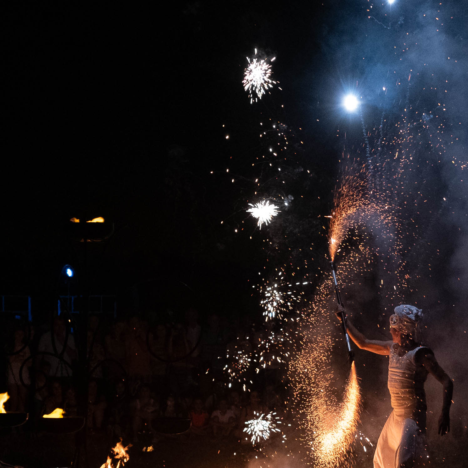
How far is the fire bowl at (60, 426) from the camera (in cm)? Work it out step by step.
Endpoints: (35, 424), (84, 425)
Real size ≈ 36.0 cm
Size in pixels = √((84 − 35)² + (425 − 424)²) = 49 px
Focal length ≈ 760 px
Depth = focal length × real size ÷ size in pixels = 760 × 36.0 ÷ 49 = 558.4 cm
